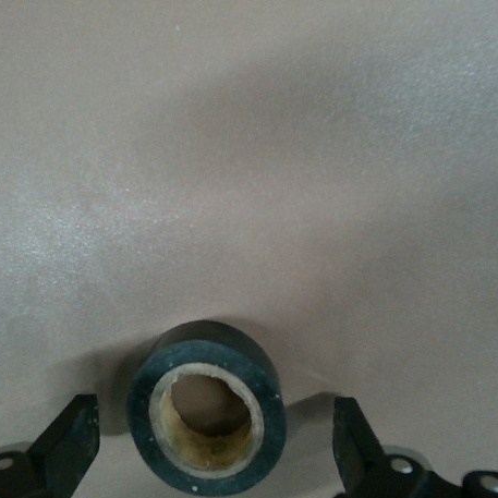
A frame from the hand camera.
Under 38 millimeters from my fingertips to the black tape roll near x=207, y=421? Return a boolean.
true
